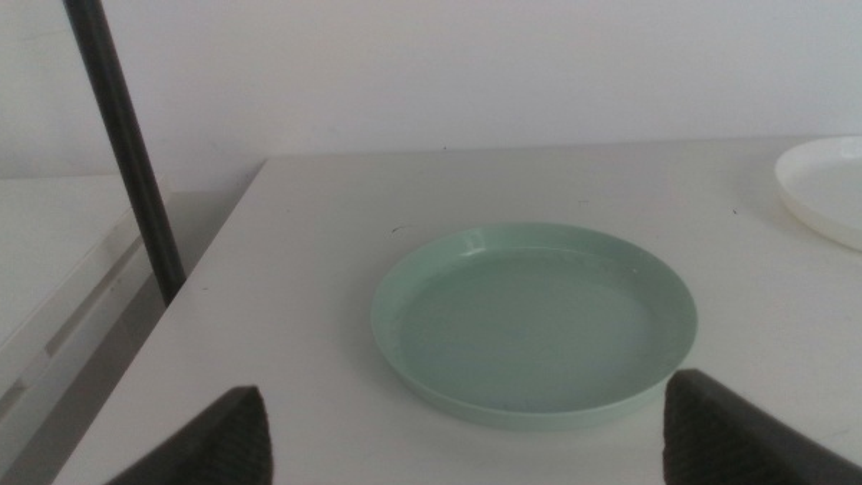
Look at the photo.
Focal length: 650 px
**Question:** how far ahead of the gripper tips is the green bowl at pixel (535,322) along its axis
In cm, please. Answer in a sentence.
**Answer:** To be level with the green bowl, the gripper must still advance 25.9 centimetres.

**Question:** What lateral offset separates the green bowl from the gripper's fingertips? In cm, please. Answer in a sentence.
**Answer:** To be in line with the green bowl, the fingertips should slide 4.8 centimetres right.

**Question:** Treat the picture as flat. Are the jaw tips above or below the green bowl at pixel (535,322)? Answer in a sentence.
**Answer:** In the picture, the jaw tips are below the green bowl at pixel (535,322).

